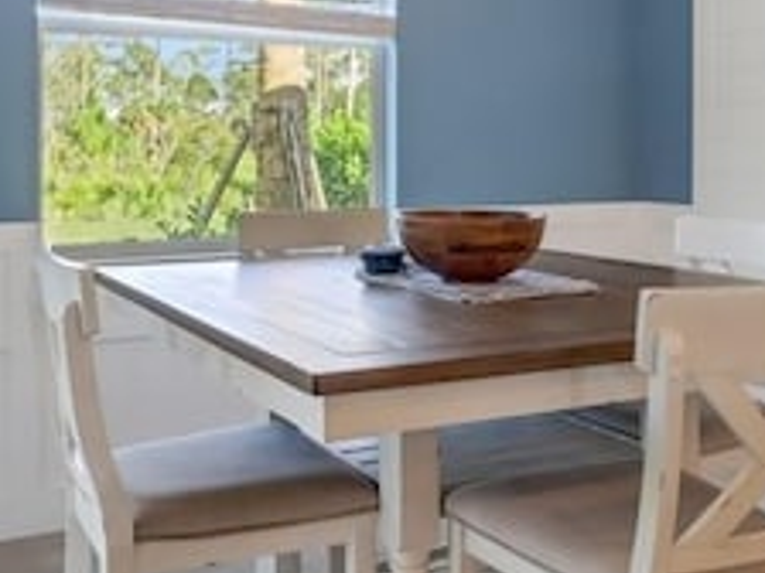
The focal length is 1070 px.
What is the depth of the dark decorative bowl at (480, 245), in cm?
208.2
